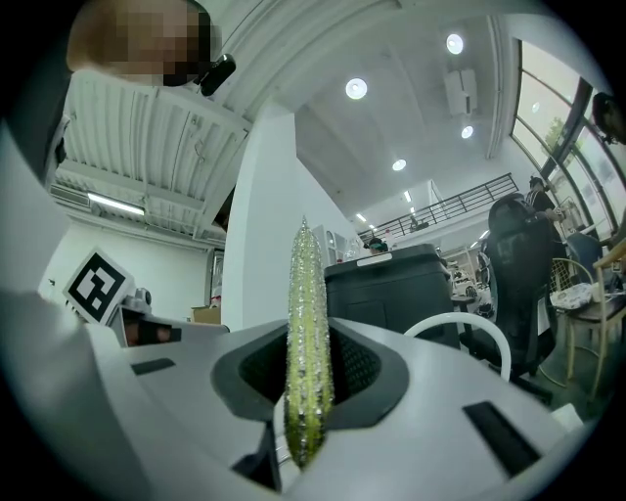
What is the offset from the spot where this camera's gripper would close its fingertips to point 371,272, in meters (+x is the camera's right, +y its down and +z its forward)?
(0.232, 0.054, 0.448)

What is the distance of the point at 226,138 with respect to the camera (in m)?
1.332

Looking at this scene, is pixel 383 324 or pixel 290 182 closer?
pixel 383 324

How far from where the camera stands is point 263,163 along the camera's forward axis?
565 millimetres

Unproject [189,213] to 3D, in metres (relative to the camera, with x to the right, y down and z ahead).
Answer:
(-2.453, -0.620, 2.353)

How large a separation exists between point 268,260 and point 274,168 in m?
0.427

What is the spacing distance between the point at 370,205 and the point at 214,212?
18.343 ft

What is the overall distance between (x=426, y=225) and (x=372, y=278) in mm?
5770

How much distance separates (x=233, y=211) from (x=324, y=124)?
413.3 cm

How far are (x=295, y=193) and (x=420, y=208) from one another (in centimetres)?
604.2

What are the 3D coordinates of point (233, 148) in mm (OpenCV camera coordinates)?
(-857, -1030, 1280)

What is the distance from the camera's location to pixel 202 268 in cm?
304.2

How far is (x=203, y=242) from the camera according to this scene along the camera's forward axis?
2.934 metres

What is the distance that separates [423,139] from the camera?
3518 millimetres

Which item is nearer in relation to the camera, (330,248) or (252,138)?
(252,138)

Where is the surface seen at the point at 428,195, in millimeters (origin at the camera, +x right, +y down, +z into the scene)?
(4339, -1896, 4581)

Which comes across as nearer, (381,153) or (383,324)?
(383,324)

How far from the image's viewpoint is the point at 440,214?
14.315 feet

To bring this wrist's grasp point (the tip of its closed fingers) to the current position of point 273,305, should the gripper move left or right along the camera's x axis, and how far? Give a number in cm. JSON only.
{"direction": "left", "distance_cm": 11.3}

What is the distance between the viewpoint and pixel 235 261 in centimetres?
42.8

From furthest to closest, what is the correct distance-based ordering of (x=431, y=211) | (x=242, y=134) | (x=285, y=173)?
(x=431, y=211) > (x=242, y=134) > (x=285, y=173)

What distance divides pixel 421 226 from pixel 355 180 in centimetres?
300.7

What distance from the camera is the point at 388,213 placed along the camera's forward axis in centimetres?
558.9

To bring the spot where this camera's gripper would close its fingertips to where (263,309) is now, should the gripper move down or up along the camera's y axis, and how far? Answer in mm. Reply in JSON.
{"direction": "down", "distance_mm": 127}

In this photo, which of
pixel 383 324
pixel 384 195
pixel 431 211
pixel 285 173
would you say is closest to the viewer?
pixel 383 324

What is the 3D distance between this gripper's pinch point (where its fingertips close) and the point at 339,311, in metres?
0.551

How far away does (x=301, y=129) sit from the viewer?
3.334 metres
